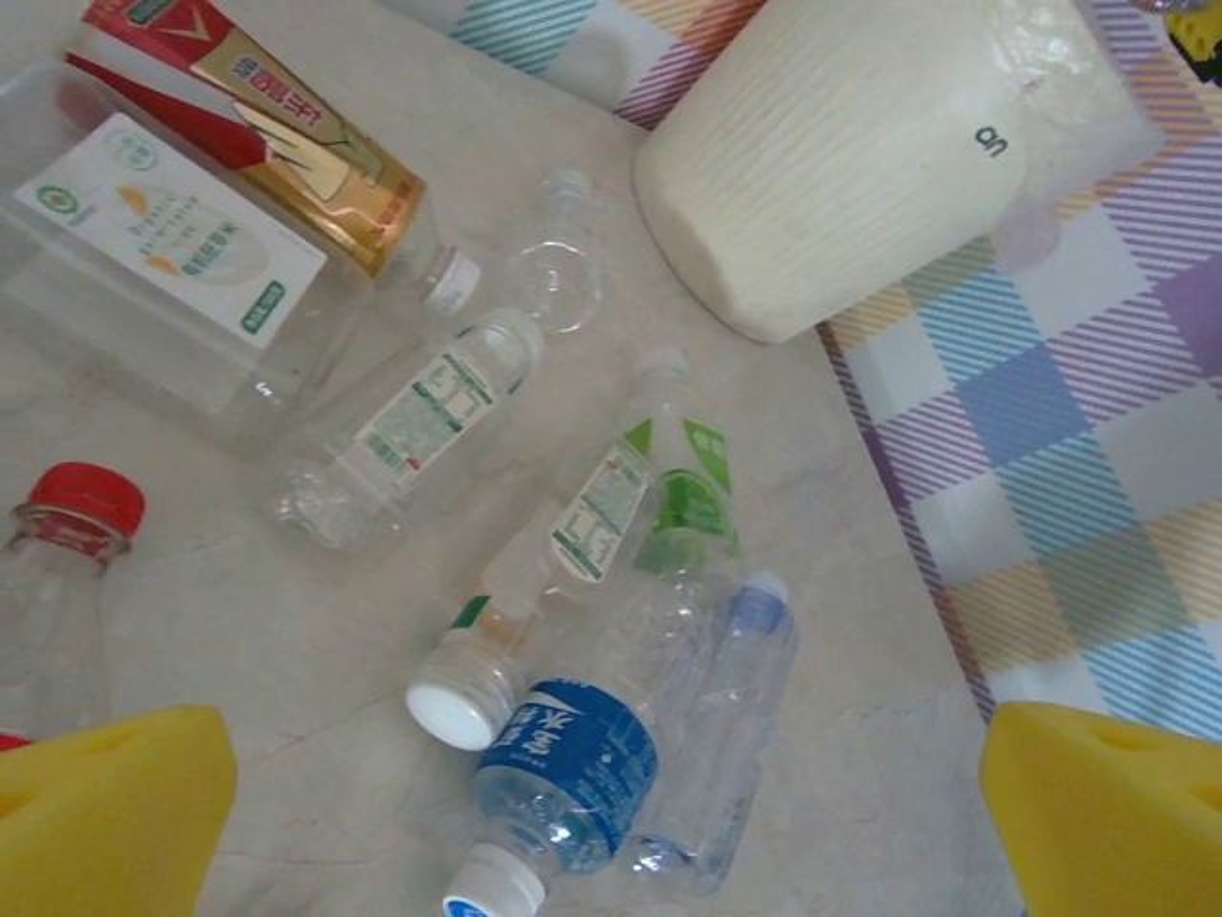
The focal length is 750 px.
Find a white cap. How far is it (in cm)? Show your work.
Position in the image: (493, 883)
Endpoints: (453, 880), (539, 880)
Span in pixels = 539 - 453 = 86 px
Real span: about 3.0 cm
Distance = focal length * real span / span in pixels = 750 * 3.0 / 86 = 26.2 cm
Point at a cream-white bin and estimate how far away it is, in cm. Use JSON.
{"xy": [863, 134], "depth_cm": 45.8}
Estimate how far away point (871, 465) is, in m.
0.704
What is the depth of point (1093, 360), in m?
0.645
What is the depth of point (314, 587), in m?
0.301
